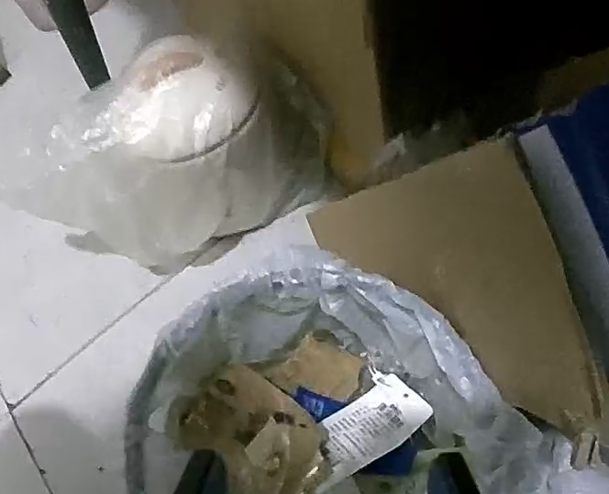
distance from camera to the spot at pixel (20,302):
0.684 m
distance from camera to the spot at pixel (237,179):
0.564 m
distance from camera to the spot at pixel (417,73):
0.455 m
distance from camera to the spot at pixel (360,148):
0.569 m
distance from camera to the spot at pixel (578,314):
0.184 m
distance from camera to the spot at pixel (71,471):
0.582 m
